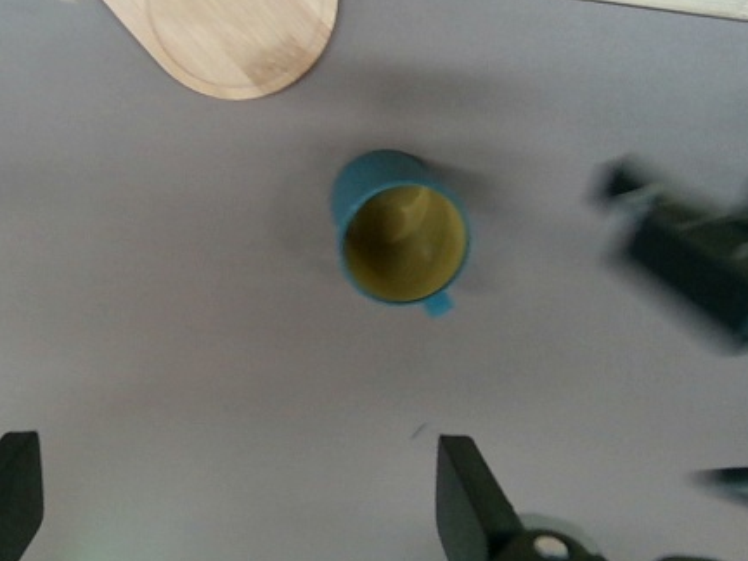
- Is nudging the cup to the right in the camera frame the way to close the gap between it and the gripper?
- No.
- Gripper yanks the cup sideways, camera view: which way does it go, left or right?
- Left.
